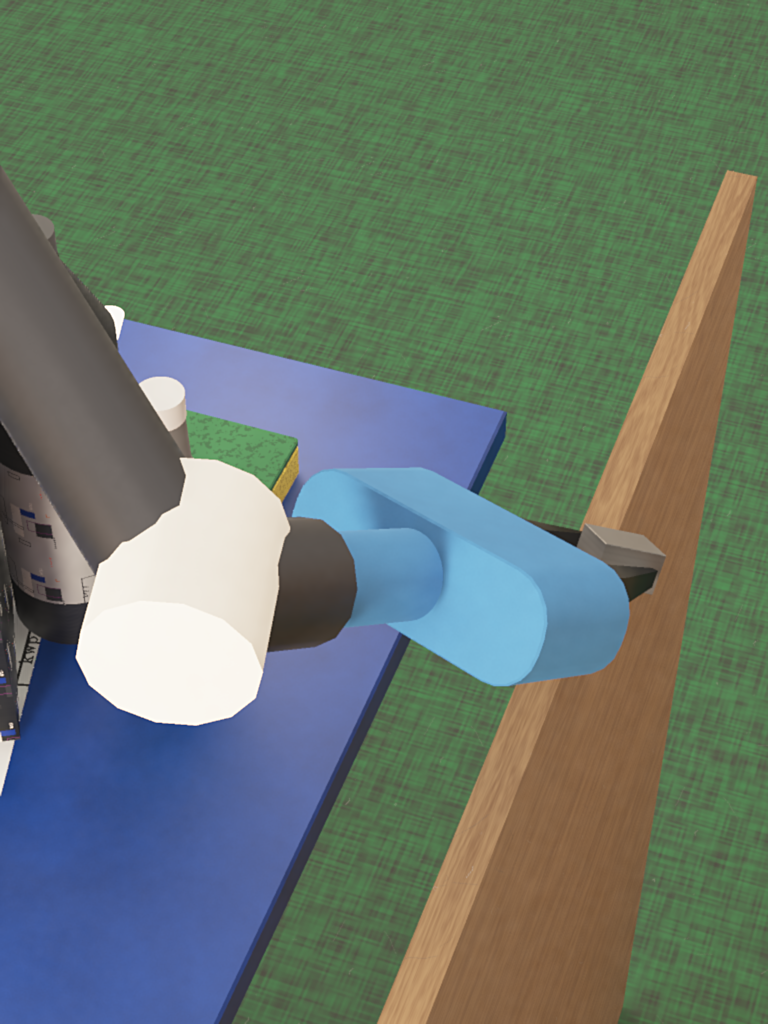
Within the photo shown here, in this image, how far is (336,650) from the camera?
1.390 m

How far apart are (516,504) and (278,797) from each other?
129.2cm

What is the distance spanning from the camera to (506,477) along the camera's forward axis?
2595 mm

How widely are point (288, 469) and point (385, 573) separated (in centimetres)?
62.2

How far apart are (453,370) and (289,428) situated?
47.65 inches

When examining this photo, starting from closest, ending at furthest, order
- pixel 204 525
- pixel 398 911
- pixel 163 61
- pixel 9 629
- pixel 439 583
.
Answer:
1. pixel 204 525
2. pixel 439 583
3. pixel 9 629
4. pixel 398 911
5. pixel 163 61

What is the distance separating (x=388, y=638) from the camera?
4.587ft

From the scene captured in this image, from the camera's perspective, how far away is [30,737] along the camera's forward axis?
1.336 metres

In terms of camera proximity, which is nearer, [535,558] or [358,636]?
[535,558]

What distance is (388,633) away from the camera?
1.401 m

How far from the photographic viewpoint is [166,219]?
2963 millimetres

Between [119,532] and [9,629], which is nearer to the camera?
[119,532]

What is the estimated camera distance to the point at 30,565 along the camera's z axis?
134.5 cm

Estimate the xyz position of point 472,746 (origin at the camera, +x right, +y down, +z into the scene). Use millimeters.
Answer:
(97, 258, 2294)

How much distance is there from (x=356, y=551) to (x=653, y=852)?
1411 mm

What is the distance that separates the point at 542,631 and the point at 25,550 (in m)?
0.557

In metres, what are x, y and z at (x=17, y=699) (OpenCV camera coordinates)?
(-0.237, 0.121, 1.348)

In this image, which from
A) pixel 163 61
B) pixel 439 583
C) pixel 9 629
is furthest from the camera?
pixel 163 61

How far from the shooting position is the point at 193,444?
4.861 feet

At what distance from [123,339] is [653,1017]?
900mm

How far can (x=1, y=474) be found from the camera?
1.299 meters

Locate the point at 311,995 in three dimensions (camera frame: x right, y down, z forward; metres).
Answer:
(-0.072, 0.479, 2.070)

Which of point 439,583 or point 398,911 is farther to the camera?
point 398,911
